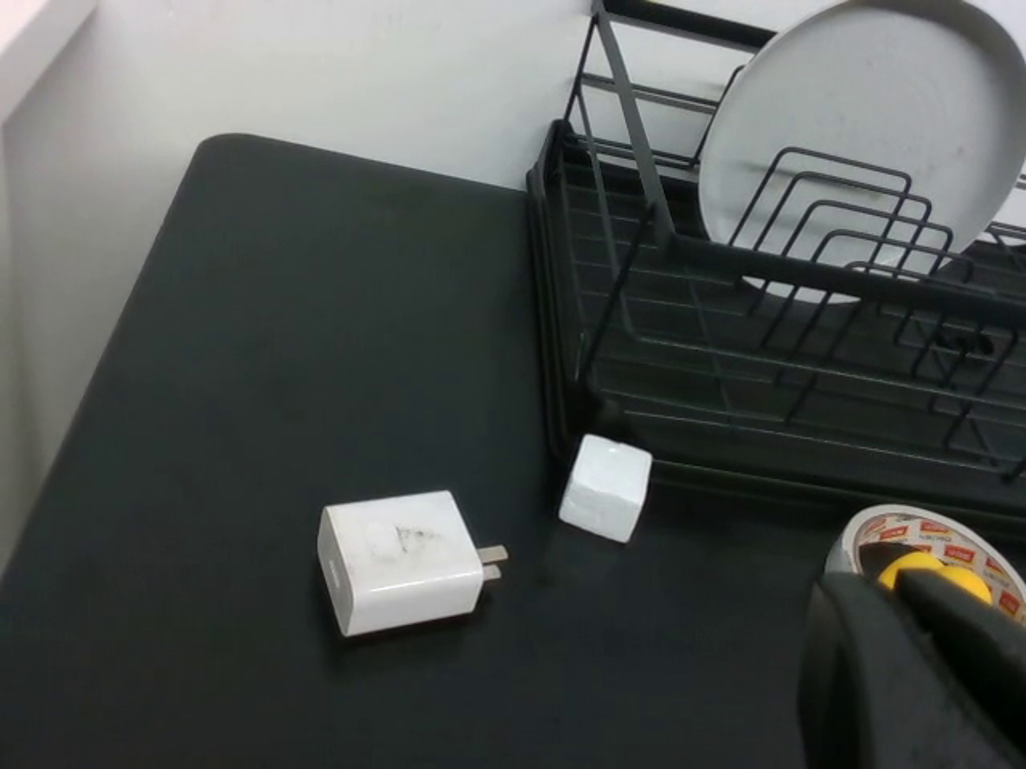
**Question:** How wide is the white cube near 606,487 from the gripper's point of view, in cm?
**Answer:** 3.3cm

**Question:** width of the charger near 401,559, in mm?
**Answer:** 60mm

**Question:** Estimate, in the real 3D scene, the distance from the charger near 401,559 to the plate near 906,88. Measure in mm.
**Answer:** 418mm

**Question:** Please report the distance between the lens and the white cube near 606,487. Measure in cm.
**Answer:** 42.3cm

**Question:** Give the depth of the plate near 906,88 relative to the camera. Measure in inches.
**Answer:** 22.6in

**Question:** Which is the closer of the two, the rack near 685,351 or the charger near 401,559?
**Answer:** the charger

